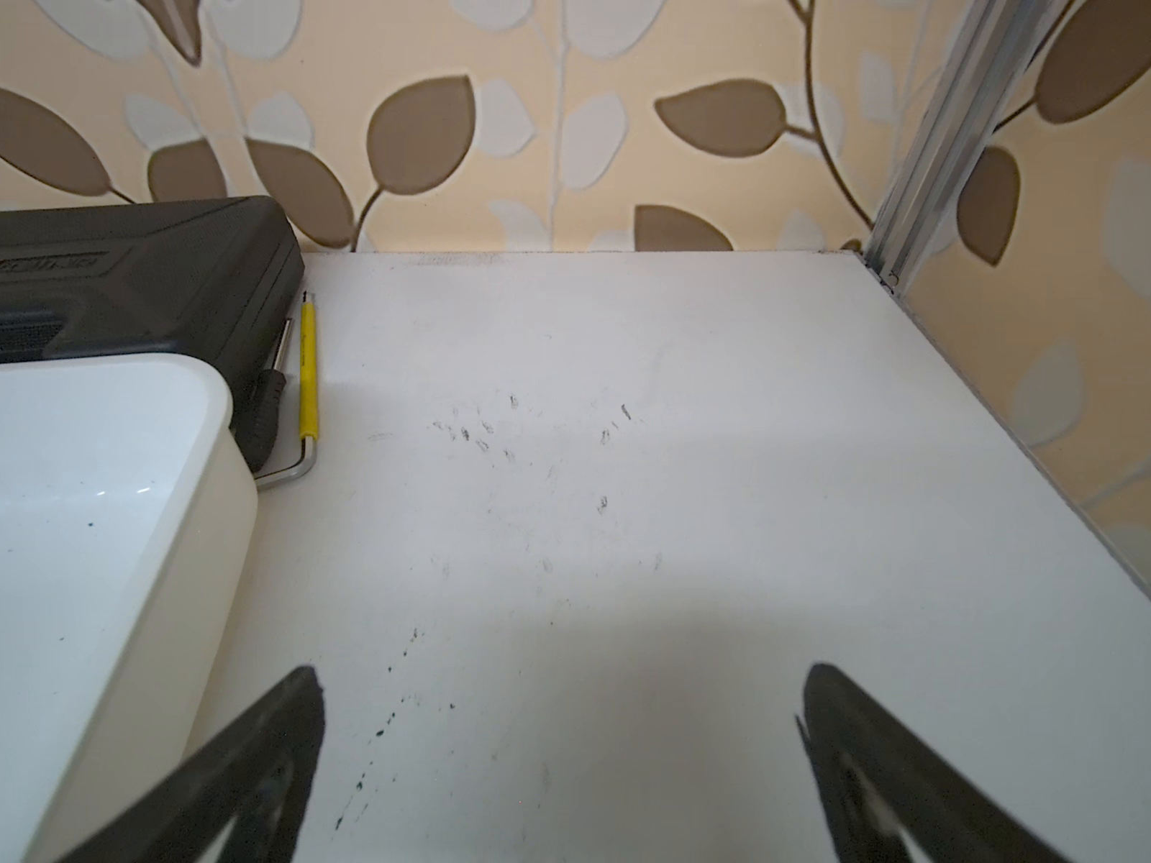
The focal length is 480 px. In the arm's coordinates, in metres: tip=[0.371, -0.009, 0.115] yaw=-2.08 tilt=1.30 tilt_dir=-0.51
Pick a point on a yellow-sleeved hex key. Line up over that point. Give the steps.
Yellow-sleeved hex key: at (306, 364)
Where the gripper would land: (558, 823)
Gap right in the picture: about -0.165 m
Gap up in the picture: about 0.220 m
Picture right, in the arm's axes = (cos(yaw), sin(yaw)) = (cos(-2.08), sin(-2.08)) = (-0.487, -0.873)
Picture up, in the arm's axes = (-sin(yaw), cos(yaw)) = (0.873, -0.487)
Move = gap right * picture right + gap up * picture up = -0.165 * (-0.487, -0.873) + 0.220 * (0.873, -0.487) = (0.272, 0.037) m
Target = tip + move = (0.371, -0.009) + (0.272, 0.037) = (0.643, 0.028) m
Distance to move = sqrt(0.272^2 + 0.037^2) = 0.275 m
Lined up to begin with (within 0.02 m)? 0.275 >= 0.02, so no
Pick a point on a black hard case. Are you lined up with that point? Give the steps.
Black hard case: at (80, 275)
Where the gripper would land: (558, 823)
Gap right in the picture: about -0.279 m
Gap up in the picture: about 0.222 m
Picture right, in the arm's axes = (cos(yaw), sin(yaw)) = (cos(-2.08), sin(-2.08)) = (-0.487, -0.873)
Picture up, in the arm's axes = (-sin(yaw), cos(yaw)) = (0.873, -0.487)
Move = gap right * picture right + gap up * picture up = -0.279 * (-0.487, -0.873) + 0.222 * (0.873, -0.487) = (0.330, 0.135) m
Target = tip + move = (0.371, -0.009) + (0.330, 0.135) = (0.701, 0.126) m
Distance to move = sqrt(0.330^2 + 0.135^2) = 0.357 m
Lined up (within 0.02 m)? 0.357 >= 0.02, so no
